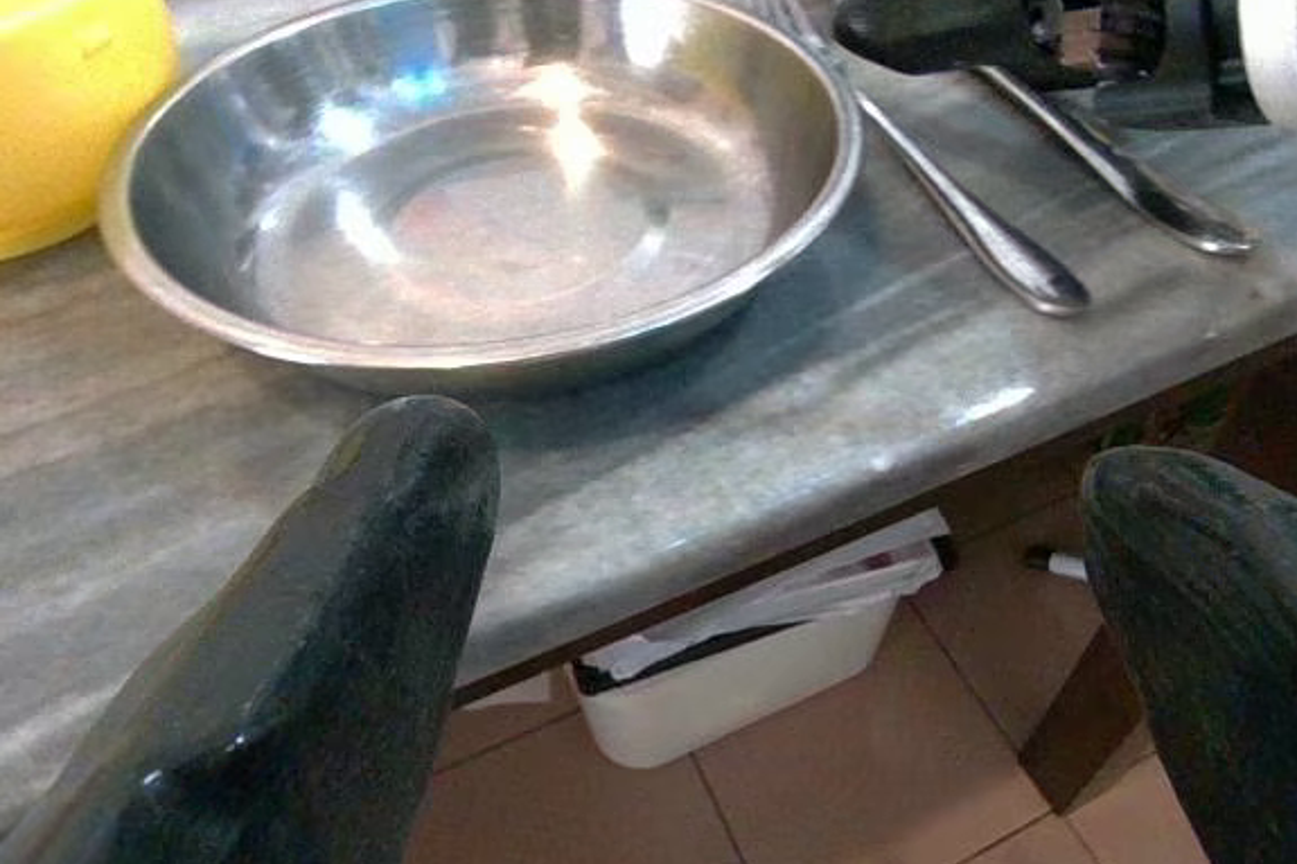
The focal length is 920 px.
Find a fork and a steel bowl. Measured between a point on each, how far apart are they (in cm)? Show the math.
Fork: pixel (1009, 256), depth ≈ 22.0 cm
Steel bowl: pixel (483, 183), depth ≈ 24.7 cm
Gap across the image ≈ 13.6 cm
Depth gap = 24.7 - 22.0 = 2.7 cm
Distance = √(gap across the image² + depth gap²) = √(13.6² + 2.7²) = 13.9 cm
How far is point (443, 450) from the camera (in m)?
0.09
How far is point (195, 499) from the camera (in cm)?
17.7
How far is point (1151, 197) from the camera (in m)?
0.24
